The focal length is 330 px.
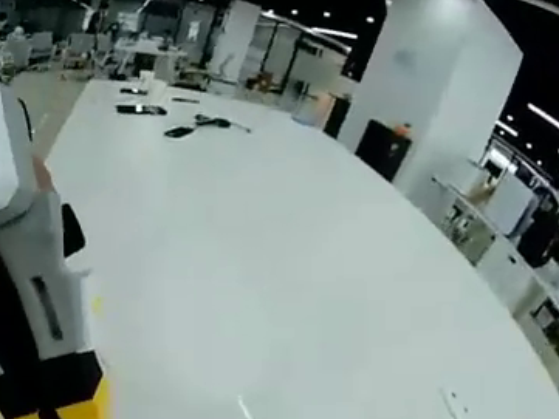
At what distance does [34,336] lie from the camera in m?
0.101

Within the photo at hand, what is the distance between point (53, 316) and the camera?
10.5cm

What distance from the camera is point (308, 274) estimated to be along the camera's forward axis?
20.52 inches

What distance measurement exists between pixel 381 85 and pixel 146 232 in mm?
2874

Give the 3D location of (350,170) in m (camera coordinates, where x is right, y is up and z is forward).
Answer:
(0.277, 0.156, 1.255)

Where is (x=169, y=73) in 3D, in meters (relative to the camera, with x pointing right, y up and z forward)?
(-1.609, 2.271, 4.771)

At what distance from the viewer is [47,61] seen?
4.604m

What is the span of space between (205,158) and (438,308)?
63.4cm

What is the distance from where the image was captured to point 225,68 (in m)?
5.870

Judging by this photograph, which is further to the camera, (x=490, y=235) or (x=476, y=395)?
(x=490, y=235)

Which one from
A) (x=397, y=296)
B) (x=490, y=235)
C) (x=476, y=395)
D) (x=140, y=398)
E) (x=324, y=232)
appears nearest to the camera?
(x=140, y=398)

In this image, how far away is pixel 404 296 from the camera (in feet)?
1.976

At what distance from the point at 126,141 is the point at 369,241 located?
61.6 cm

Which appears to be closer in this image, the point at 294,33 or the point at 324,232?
the point at 324,232

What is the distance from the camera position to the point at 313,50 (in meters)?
6.045

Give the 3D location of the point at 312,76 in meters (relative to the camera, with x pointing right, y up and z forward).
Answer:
(0.745, 2.710, 6.271)

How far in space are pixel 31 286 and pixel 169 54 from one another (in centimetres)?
541.5

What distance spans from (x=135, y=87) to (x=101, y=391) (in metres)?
1.476

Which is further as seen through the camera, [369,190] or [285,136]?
[285,136]

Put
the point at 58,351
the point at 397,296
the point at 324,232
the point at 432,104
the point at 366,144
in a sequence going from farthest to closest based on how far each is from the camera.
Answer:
the point at 366,144, the point at 432,104, the point at 324,232, the point at 397,296, the point at 58,351

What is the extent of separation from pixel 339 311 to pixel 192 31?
6441 mm

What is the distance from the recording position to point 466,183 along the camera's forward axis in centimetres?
227.7

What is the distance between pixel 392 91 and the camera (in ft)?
8.822
